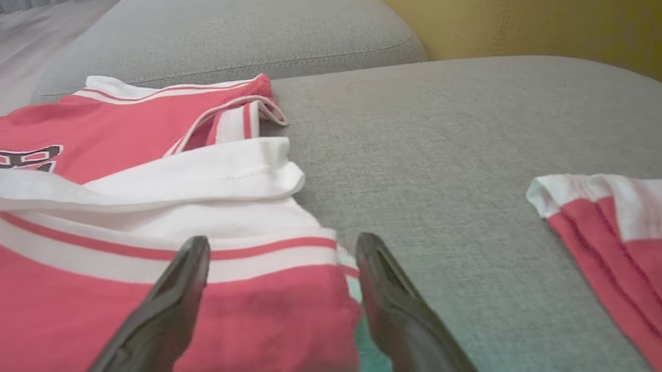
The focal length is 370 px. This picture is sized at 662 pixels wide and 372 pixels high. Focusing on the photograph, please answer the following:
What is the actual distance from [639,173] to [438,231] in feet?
0.368

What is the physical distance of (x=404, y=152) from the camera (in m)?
0.202

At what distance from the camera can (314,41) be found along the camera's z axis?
0.482 metres

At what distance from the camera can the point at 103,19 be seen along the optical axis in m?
0.635

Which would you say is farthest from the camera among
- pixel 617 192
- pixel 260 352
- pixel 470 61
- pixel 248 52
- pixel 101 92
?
pixel 248 52

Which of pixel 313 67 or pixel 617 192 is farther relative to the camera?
pixel 313 67

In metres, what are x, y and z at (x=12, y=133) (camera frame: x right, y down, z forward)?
(-0.228, -0.039, 0.234)

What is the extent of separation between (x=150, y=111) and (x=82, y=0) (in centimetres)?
366.8

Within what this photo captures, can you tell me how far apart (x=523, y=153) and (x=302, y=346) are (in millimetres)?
160

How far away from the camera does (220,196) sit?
0.142 metres

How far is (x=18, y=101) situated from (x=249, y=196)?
1.672 meters

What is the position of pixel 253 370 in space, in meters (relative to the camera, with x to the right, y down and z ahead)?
(-0.022, 0.053, 0.099)

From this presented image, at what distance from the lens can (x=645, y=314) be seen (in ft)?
0.401

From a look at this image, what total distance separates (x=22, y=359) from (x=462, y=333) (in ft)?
0.447

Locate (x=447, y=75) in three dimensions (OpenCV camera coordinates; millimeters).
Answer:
(88, -84, 304)

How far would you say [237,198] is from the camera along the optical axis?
144mm

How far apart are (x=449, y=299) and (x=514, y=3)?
0.438 m

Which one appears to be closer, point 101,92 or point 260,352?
point 260,352

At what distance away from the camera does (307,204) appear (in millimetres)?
165

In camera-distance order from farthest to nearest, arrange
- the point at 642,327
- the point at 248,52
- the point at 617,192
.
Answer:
the point at 248,52
the point at 617,192
the point at 642,327

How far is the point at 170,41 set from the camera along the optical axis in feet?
1.573

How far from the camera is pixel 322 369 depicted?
9.9 centimetres
